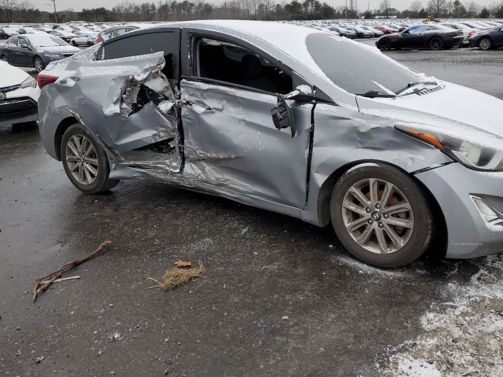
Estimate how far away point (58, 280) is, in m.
3.049
